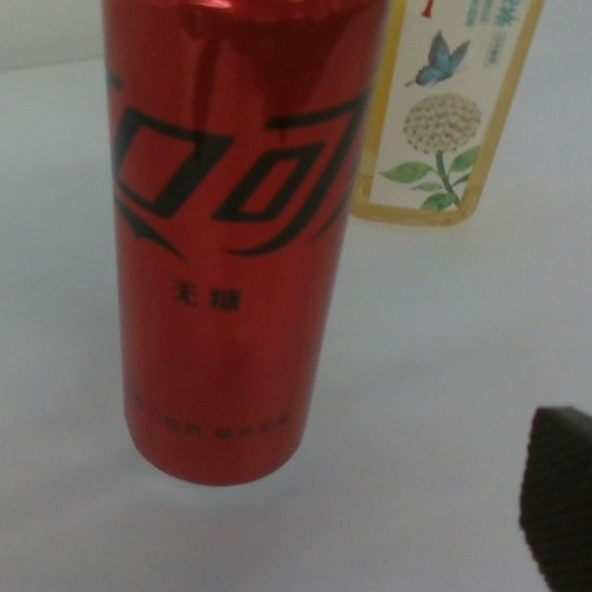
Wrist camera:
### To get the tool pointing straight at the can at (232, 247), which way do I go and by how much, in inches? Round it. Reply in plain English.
Approximately 0 inches to the right and 1 inch up.

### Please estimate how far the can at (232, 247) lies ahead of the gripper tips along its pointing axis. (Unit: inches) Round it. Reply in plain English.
2 inches ahead.

